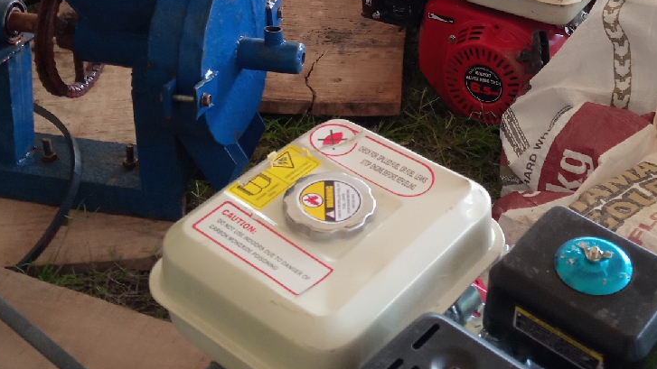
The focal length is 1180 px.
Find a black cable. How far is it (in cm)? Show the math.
Location: (66, 198)
Opposite edges: (35, 261), (68, 129)
Apparent size = √((68 − 35)² + (261 − 129)²) = 136 px
Actual size ≈ 18.0 cm
Distance from the camera = focal length × actual size / apparent size = 1180 × 18.0 / 136 = 156.2 cm
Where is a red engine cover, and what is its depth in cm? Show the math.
Location: (477, 53)
Opposite edges: (424, 21), (526, 84)
Apparent size = √((526 − 424)² + (84 − 21)²) = 120 px
Actual size ≈ 18.0 cm
Distance from the camera = focal length × actual size / apparent size = 1180 × 18.0 / 120 = 177.0 cm
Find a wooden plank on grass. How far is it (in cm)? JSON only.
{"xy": [332, 42], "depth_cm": 200.6}
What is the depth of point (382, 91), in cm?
187.3
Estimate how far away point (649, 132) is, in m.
1.563
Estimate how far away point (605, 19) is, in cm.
161.1
